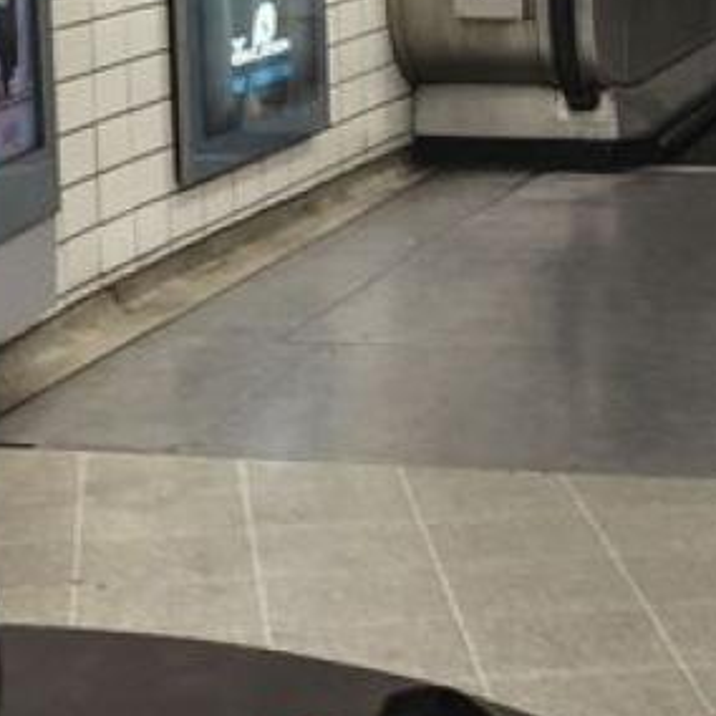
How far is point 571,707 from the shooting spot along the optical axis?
3.45m

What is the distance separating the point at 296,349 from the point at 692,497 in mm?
1593

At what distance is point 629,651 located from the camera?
3676 millimetres

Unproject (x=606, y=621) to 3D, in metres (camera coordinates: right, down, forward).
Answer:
(0.41, 0.43, 3.82)

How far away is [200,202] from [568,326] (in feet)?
4.25

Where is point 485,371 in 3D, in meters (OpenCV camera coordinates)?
(0.30, 0.03, 5.52)

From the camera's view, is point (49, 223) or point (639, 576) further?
point (49, 223)

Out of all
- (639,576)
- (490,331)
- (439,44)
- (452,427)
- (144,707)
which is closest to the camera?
(144,707)

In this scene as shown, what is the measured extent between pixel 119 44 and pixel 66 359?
36.1 inches

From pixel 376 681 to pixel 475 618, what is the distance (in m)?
0.43

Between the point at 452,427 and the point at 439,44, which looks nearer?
the point at 452,427

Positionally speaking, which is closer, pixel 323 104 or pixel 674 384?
pixel 674 384

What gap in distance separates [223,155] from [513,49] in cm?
194

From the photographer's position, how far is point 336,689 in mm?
3429

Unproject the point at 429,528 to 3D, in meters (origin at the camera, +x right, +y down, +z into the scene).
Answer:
(0.13, 0.32, 4.35)

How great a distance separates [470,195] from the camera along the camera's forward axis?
26.5ft

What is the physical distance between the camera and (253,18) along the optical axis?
270 inches

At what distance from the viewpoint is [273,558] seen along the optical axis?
4.19m

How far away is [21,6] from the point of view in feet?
16.5

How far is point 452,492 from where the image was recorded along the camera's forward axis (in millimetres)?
4564

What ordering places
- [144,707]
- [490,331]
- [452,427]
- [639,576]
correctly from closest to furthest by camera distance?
[144,707], [639,576], [452,427], [490,331]

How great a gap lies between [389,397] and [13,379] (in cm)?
89

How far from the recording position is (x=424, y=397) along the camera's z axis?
5.30 meters
